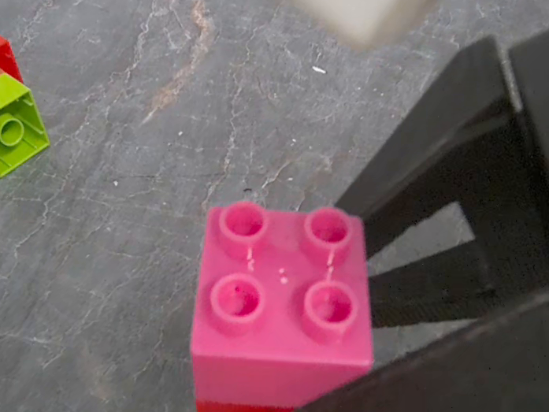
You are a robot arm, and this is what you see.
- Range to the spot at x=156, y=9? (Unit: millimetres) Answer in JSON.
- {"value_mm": 375}
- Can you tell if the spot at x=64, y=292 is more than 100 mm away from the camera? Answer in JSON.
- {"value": true}
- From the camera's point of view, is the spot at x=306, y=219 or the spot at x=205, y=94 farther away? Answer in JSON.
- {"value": "spot at x=205, y=94"}
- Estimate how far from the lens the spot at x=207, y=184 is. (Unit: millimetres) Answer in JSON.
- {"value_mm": 275}
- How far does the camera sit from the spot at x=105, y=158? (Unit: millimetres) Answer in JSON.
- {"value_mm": 283}
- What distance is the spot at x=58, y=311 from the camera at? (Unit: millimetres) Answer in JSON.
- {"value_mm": 223}
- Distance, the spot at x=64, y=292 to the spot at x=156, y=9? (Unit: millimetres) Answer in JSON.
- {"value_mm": 213}
